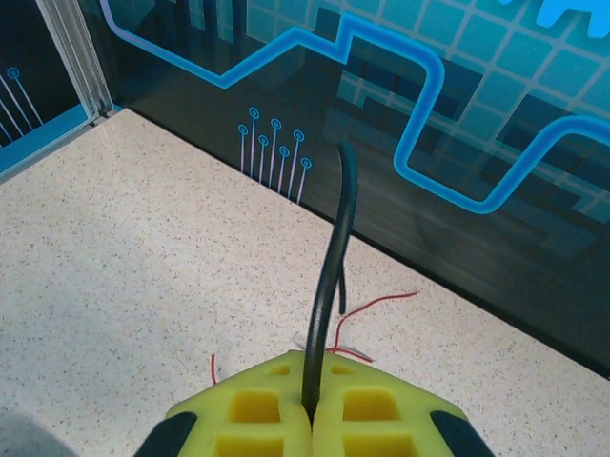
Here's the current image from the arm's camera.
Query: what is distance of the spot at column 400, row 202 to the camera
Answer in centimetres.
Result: about 48.8 cm
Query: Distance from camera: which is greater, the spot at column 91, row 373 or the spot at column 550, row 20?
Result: the spot at column 91, row 373
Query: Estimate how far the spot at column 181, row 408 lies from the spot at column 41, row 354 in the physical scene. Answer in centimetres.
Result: about 46.8 cm
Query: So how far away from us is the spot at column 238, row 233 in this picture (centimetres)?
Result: about 55.0 cm
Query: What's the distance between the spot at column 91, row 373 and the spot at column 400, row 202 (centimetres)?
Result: about 42.3 cm
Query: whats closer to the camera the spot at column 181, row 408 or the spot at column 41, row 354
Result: the spot at column 181, row 408
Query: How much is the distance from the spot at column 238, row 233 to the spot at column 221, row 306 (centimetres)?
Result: about 11.5 cm
